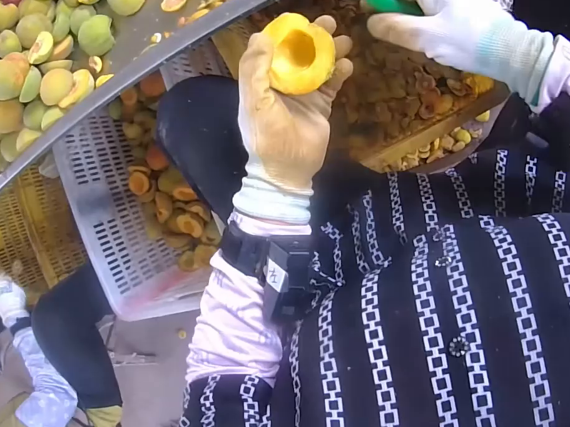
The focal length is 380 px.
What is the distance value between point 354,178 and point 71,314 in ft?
1.96

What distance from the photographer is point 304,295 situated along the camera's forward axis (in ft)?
0.92

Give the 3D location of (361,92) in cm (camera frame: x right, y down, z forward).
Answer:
(14.5, -23.0, 69.3)

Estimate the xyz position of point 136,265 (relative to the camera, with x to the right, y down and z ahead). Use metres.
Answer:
(-0.345, 0.120, 0.837)

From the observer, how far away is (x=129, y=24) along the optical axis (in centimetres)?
46.7

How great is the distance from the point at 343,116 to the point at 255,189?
0.45 meters

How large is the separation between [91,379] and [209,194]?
60.6 centimetres

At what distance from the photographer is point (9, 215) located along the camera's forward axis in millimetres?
1102

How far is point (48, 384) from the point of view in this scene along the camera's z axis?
66.2 cm

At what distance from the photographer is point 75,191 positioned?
74.2 cm

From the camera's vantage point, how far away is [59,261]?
93.6 cm

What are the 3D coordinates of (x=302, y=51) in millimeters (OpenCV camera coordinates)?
(15, -132, 292)

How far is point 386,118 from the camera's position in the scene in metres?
0.68

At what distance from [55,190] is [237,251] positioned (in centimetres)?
93.5

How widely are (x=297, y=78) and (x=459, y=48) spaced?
126 mm

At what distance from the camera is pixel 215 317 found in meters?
0.31

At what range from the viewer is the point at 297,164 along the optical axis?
30.1cm
